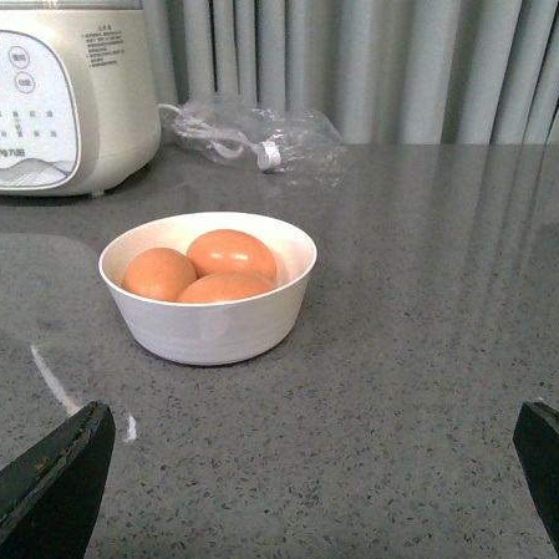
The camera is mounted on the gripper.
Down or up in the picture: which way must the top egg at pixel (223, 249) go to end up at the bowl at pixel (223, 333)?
down
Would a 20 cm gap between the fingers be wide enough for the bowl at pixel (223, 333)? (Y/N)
Y
